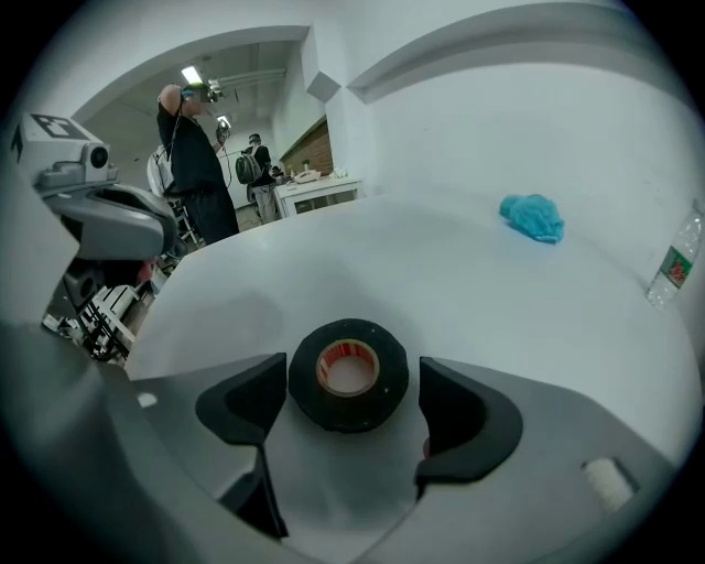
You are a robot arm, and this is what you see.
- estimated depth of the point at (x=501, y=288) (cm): 14.8
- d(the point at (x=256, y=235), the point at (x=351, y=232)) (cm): 24.0
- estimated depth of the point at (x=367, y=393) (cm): 8.7
